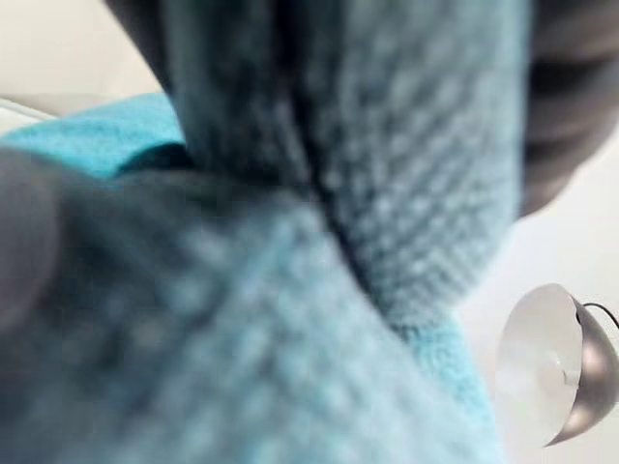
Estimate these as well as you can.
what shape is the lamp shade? Rounded dome, open at one end
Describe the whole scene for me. Blue-teal textured fabric fills most of the view, bunched up close to the camera and blurry. Dark, out-of-focus shapes sit at the edges, probably parts of the gripper. Behind it is a pale, plain background, with a metallic lamp at the lower right.
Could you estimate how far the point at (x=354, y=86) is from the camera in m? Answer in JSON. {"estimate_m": 0.050}
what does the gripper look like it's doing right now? It seems to be handling a piece of soft fabric held up close to the camera.
